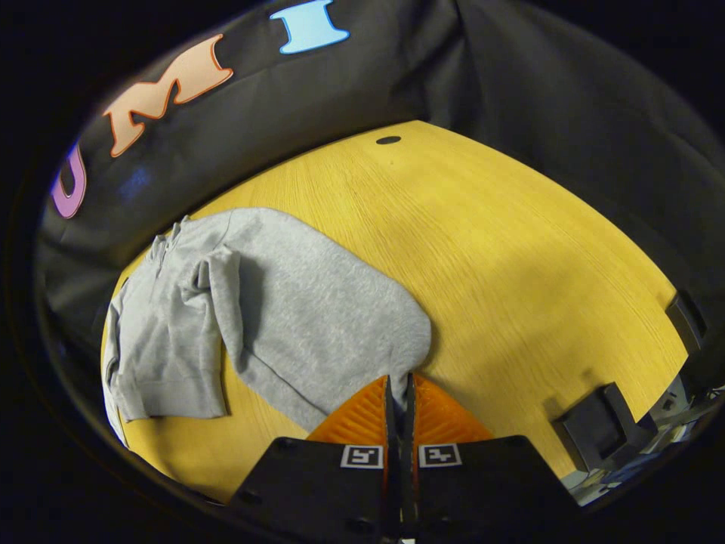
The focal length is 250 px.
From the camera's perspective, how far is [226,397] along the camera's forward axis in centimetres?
19.2

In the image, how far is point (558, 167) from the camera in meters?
0.439

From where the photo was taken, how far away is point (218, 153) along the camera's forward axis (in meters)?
0.475

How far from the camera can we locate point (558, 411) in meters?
0.104

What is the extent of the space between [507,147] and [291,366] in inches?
31.83

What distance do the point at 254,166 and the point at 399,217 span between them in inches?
19.95

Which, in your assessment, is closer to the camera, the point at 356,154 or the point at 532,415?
the point at 532,415

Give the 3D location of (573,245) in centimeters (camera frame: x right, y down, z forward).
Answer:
(22.3, -3.5, 18.5)

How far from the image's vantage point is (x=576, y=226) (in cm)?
19.9

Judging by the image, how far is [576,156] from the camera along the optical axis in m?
0.365

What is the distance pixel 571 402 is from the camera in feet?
0.339

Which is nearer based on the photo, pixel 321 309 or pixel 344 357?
pixel 344 357

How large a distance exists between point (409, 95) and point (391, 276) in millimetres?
639

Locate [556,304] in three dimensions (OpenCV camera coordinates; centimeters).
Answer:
(16.5, 3.1, 15.8)

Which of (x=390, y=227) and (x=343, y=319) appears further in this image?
(x=390, y=227)

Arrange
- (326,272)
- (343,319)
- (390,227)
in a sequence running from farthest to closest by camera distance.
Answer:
(390,227), (326,272), (343,319)

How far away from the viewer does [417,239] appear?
253mm

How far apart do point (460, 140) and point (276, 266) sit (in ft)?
1.484

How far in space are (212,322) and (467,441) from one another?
0.269m

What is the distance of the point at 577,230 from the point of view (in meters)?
0.195

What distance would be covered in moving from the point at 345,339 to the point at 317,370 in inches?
1.50

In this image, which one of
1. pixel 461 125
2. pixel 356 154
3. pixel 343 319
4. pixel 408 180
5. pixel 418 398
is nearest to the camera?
pixel 418 398

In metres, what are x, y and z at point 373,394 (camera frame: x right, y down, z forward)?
(0.004, 0.075, 0.117)
